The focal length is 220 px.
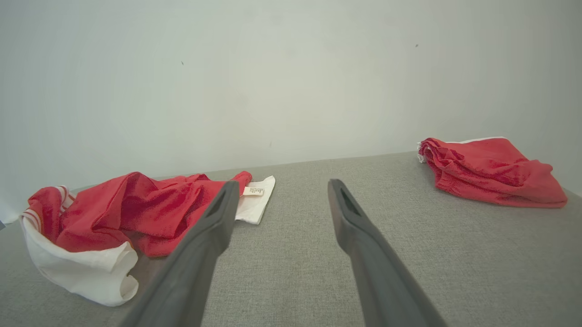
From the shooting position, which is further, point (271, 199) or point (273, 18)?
point (273, 18)

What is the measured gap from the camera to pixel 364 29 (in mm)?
503

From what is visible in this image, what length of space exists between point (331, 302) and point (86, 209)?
0.293 m

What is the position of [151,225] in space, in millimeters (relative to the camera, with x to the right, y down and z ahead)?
(-171, 56, 272)

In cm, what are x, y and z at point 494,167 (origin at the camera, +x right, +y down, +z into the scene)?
(26.9, -1.6, 28.6)

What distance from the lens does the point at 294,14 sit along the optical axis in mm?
504

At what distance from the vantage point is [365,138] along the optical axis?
1.985ft

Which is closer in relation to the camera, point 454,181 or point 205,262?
point 205,262

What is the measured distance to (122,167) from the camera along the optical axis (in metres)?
0.719

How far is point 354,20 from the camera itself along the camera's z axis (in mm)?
498

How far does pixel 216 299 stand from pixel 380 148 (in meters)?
0.547

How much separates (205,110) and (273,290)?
0.543 m

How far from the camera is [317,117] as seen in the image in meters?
0.594

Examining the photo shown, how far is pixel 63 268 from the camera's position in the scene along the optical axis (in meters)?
0.218

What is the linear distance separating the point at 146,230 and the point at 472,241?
1.219ft

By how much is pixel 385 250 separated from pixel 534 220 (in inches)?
12.31

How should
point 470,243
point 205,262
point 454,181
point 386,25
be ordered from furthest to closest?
point 386,25 > point 454,181 > point 470,243 > point 205,262

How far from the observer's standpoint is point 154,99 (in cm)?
61.5

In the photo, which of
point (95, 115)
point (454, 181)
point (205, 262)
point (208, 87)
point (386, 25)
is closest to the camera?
point (205, 262)

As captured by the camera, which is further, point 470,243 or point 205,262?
point 470,243

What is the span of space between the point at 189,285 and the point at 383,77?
0.608 metres

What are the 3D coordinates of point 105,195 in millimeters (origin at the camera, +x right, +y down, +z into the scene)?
(-216, 18, 254)

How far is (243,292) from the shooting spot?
0.220 metres
